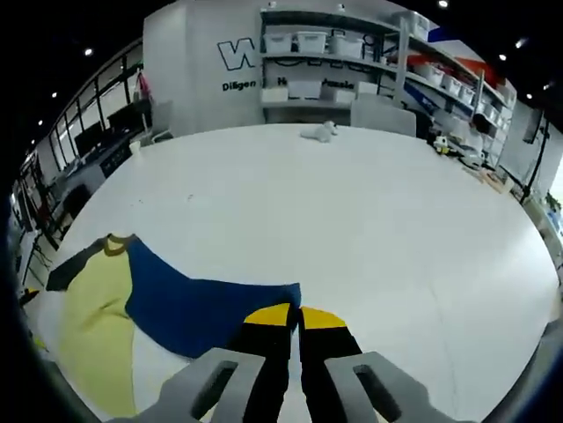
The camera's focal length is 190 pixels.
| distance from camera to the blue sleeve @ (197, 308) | 0.21 m |
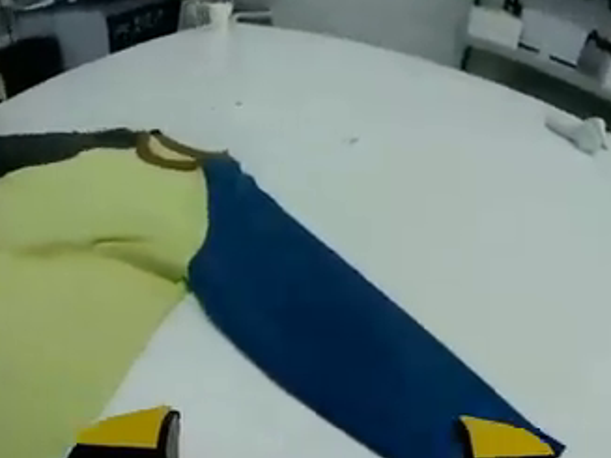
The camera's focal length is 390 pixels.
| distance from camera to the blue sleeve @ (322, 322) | 0.30 m |
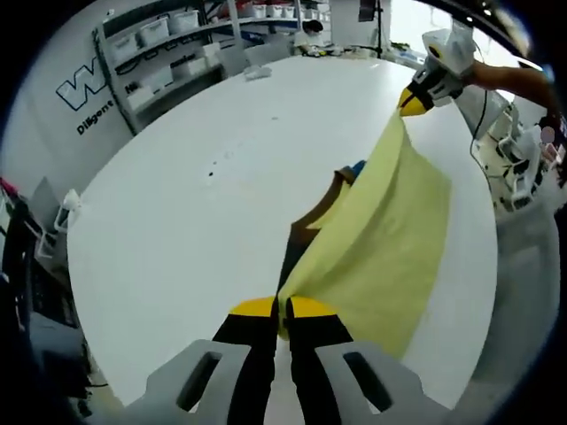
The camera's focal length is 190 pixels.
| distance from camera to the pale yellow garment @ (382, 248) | 0.20 m |
